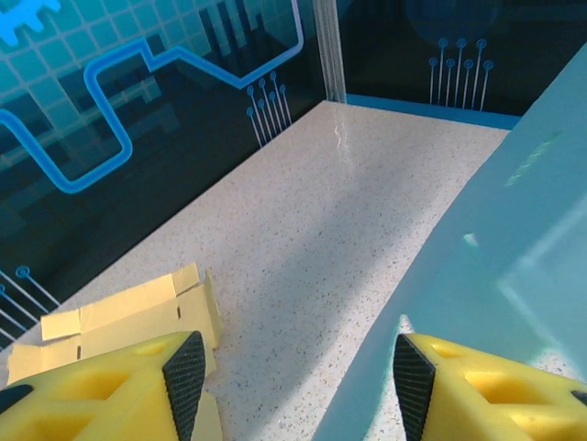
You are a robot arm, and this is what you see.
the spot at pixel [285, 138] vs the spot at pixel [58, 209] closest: The spot at pixel [58, 209]
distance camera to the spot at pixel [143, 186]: 63.4 centimeters
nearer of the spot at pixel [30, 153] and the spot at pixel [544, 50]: The spot at pixel [30, 153]
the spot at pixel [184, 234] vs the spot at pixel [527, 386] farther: The spot at pixel [184, 234]
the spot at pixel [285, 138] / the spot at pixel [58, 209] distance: 47.7 centimeters
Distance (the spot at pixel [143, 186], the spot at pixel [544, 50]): 74.4 centimeters
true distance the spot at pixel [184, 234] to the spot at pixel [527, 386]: 63.0 centimeters
